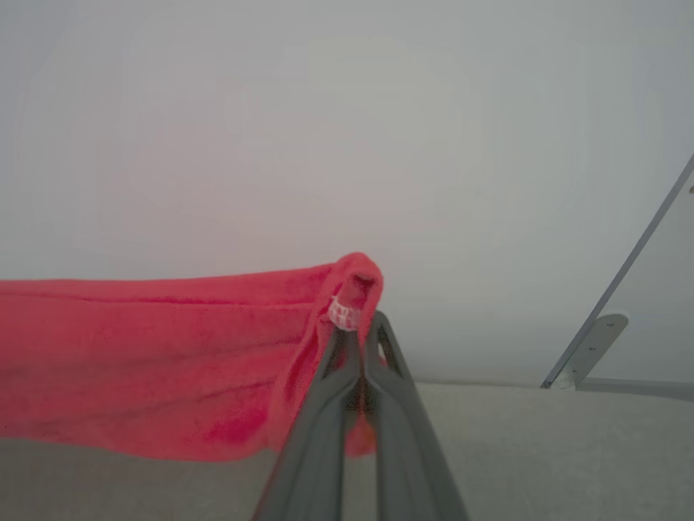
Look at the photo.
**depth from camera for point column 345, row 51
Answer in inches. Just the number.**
9.3

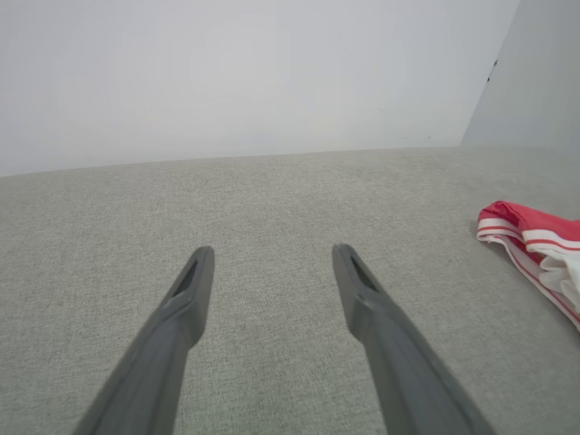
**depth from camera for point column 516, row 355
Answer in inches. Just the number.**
8.2

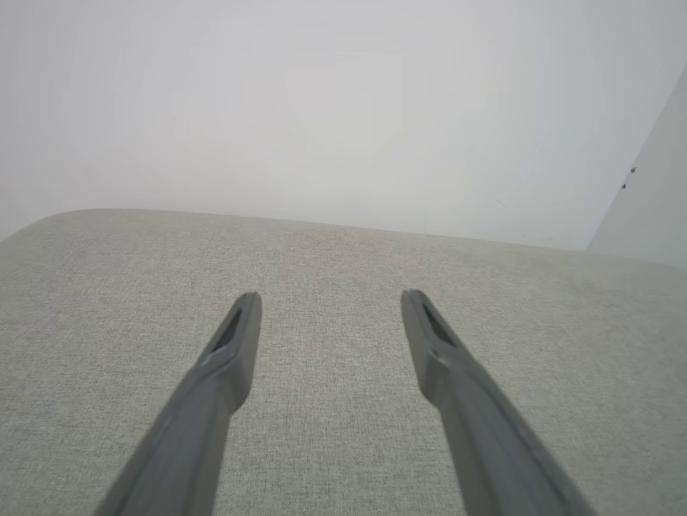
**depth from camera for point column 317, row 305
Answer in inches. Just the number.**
13.1

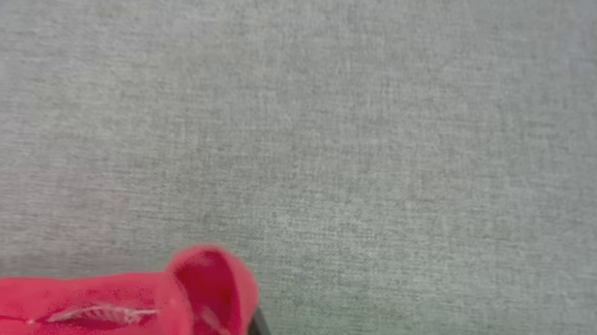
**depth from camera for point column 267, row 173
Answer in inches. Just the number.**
6.2

